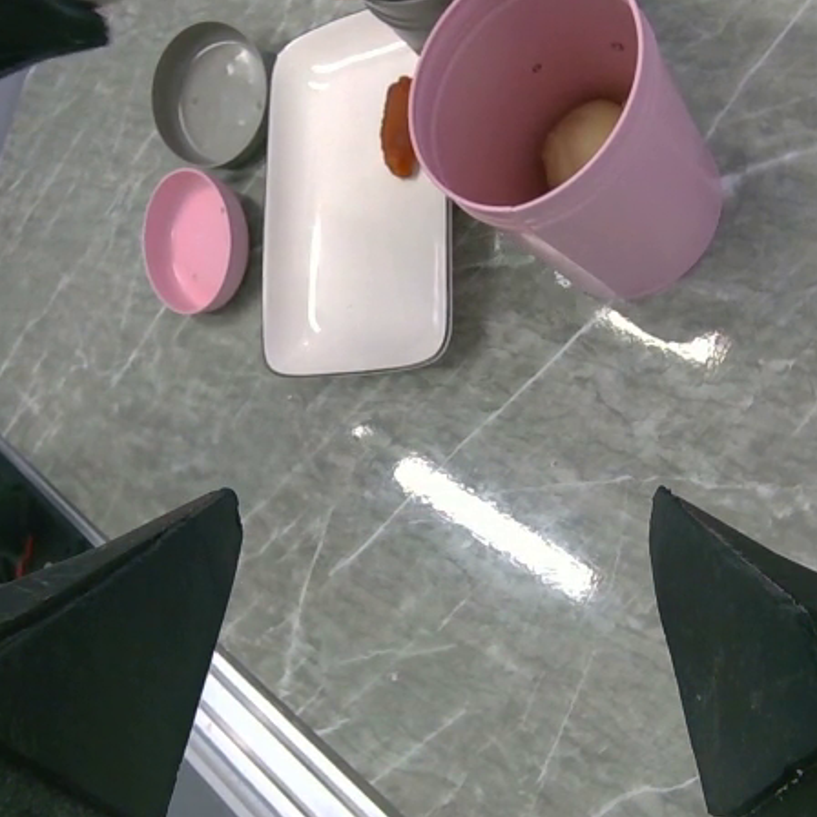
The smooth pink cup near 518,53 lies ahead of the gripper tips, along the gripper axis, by 272 mm.
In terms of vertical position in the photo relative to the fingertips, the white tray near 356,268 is further up.
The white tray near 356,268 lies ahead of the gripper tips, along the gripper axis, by 320 mm.
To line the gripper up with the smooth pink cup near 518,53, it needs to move 28 mm right.
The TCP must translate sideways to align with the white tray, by 74 mm left.
